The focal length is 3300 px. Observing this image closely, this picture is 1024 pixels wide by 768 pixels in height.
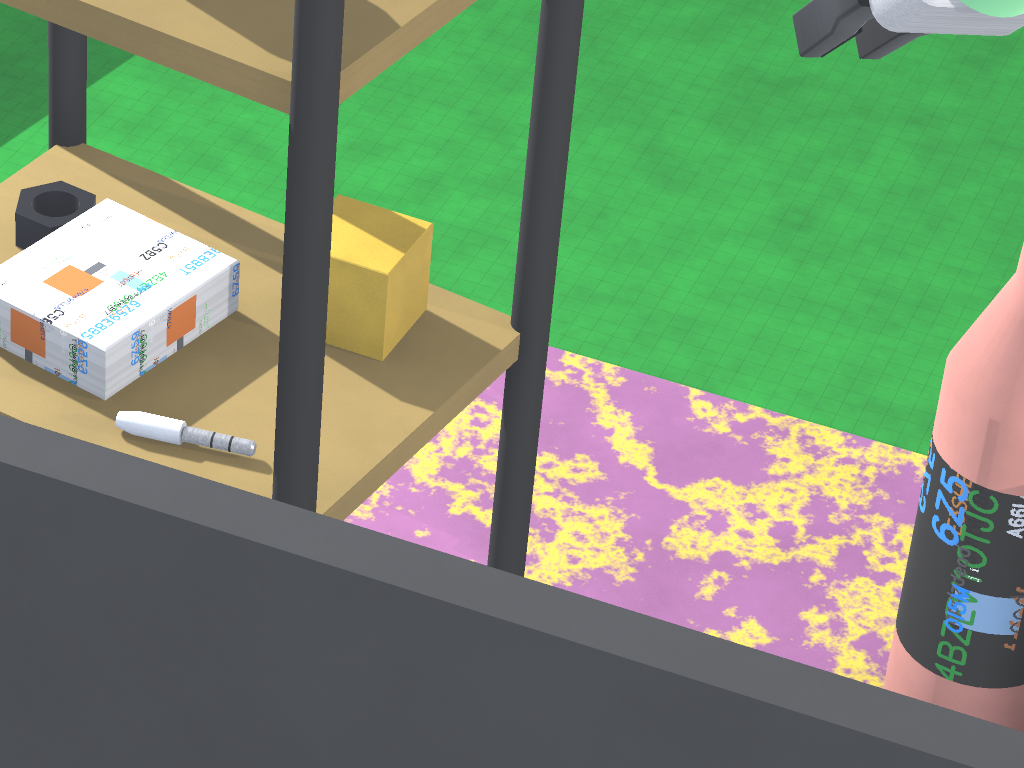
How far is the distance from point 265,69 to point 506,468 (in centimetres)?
32.3

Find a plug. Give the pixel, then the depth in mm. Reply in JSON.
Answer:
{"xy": [180, 432], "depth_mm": 1299}

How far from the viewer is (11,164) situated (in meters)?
3.365

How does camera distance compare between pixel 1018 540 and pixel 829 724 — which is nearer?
pixel 829 724

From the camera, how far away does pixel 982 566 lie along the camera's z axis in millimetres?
1453

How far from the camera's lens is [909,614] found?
4.920 ft

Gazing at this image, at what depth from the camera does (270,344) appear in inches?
53.69

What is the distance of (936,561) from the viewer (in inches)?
57.81

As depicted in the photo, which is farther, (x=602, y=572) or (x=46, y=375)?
(x=602, y=572)

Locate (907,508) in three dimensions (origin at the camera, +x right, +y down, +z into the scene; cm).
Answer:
(19.9, 6.3, 166.1)

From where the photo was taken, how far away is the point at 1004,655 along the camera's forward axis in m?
1.481

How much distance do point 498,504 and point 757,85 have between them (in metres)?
2.220

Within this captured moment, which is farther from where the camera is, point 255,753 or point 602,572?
point 602,572

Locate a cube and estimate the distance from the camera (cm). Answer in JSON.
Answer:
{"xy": [375, 276], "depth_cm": 133.7}

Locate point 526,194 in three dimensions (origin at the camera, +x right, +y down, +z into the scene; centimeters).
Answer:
(0.6, -7.7, 134.7)

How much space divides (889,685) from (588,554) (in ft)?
0.553

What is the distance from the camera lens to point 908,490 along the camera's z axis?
167.3 centimetres

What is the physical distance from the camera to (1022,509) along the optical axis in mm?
1431

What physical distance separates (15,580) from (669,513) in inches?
27.38
